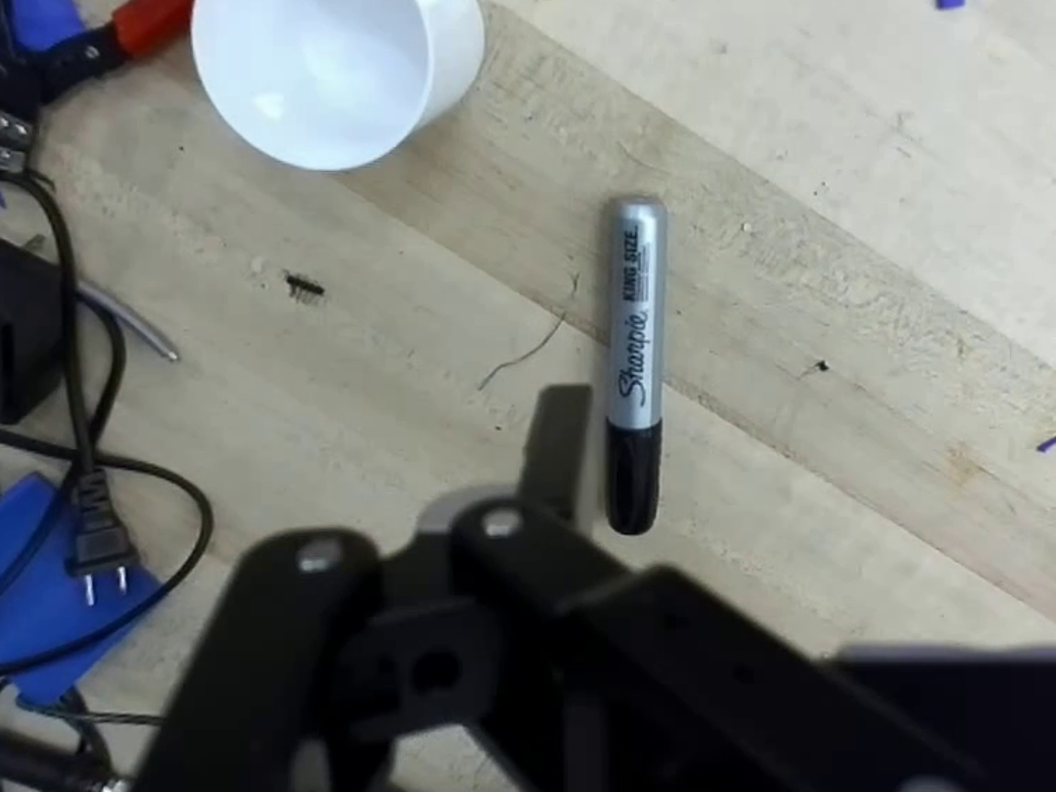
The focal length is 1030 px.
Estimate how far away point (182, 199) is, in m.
0.406
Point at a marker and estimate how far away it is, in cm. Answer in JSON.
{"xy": [634, 357], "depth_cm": 39.5}
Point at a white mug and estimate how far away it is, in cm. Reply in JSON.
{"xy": [333, 42], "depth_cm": 31.3}
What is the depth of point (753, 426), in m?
0.424
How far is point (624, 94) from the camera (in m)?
0.384
